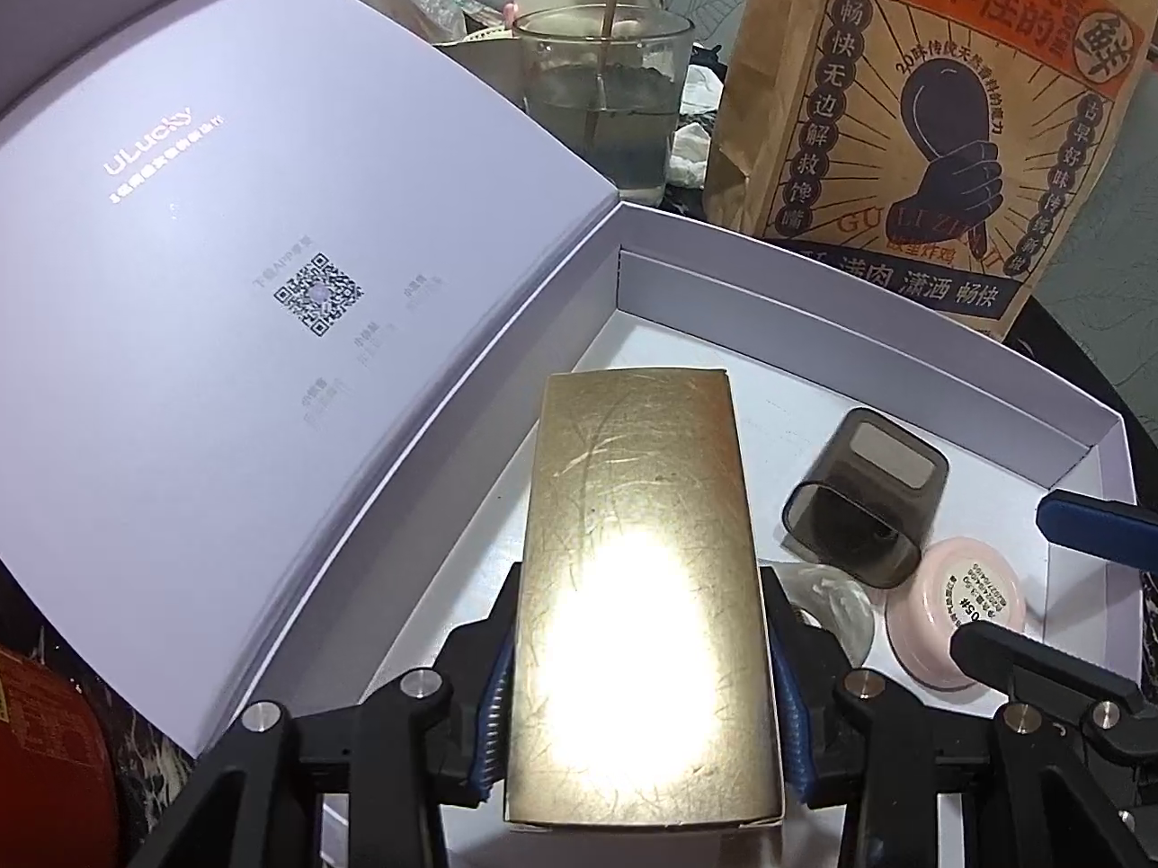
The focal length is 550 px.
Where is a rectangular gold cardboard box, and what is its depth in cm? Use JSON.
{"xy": [641, 705], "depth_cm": 8.2}
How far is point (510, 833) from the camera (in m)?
0.122
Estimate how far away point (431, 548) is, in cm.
15.5
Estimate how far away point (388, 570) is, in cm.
13.5
